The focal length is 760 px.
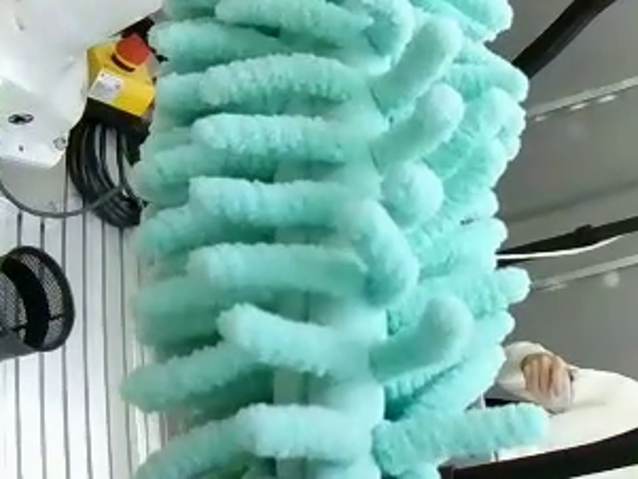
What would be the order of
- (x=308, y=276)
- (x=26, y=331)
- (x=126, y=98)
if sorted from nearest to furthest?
(x=308, y=276) < (x=26, y=331) < (x=126, y=98)

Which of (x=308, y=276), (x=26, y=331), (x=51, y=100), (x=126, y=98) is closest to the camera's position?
(x=308, y=276)

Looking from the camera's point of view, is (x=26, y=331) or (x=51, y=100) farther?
(x=51, y=100)

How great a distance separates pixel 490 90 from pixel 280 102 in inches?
1.63

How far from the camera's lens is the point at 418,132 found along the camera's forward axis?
0.363ft

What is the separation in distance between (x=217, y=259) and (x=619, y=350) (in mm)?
2584

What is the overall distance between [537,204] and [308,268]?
272.7cm

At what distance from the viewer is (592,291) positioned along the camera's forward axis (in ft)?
8.382

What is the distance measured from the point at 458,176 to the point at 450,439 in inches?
1.75

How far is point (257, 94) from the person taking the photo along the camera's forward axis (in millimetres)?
113

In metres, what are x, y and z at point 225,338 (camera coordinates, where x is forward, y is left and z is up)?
(0.102, 0.013, -0.013)

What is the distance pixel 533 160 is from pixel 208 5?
2.768 metres

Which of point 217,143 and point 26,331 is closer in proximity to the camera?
point 217,143

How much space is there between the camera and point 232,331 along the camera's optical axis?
101 mm

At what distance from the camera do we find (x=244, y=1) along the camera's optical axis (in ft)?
0.379

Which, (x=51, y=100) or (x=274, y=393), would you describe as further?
(x=51, y=100)

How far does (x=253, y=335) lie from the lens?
0.330ft

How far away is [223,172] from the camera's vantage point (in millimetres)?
112

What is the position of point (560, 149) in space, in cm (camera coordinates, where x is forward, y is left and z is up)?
(271.5, -88.9, 33.9)

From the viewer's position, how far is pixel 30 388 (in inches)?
24.25

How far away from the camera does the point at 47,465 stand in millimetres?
594

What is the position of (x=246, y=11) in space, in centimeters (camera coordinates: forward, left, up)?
(11.6, 1.1, 3.6)

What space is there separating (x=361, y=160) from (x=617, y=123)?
278.1 centimetres
